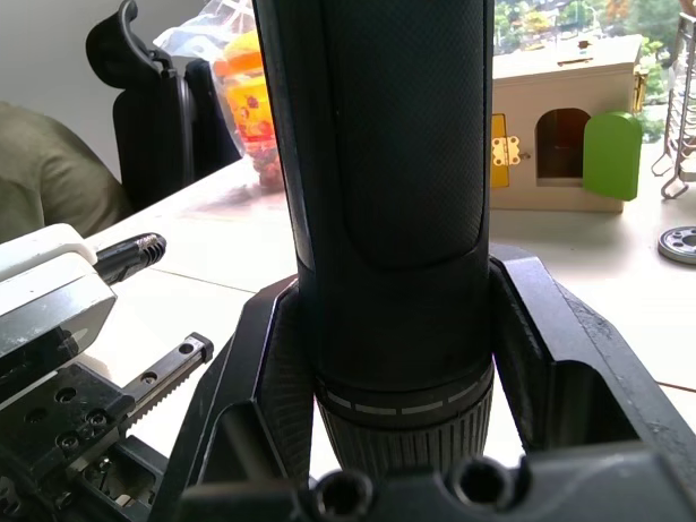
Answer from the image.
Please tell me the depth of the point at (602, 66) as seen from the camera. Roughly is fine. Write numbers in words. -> thirty centimetres
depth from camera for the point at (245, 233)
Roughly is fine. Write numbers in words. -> fifty-two centimetres
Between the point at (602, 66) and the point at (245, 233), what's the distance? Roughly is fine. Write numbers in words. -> thirty-eight centimetres
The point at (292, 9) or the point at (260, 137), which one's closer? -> the point at (292, 9)
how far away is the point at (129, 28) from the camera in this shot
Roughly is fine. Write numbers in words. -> eighty-four centimetres
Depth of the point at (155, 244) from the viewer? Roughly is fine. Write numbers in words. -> sixteen centimetres
